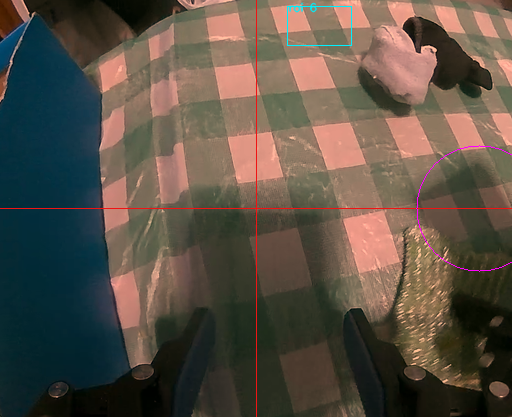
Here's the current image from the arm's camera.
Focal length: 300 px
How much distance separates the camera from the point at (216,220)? The depth is 0.18 m.
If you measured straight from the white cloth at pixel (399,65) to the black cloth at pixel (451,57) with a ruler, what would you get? roughly 0.07 m
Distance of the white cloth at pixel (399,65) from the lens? The camera is 0.17 m from the white cloth at pixel (399,65).
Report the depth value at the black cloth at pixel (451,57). The depth is 0.19 m.
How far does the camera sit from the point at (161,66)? Roughly 0.22 m.
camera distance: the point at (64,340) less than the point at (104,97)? yes
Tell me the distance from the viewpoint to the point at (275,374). Around 0.15 m.
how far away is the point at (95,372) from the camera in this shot Its depth is about 0.13 m.
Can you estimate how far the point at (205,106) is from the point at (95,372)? 0.18 m
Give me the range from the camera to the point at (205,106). Looks like 0.20 m.
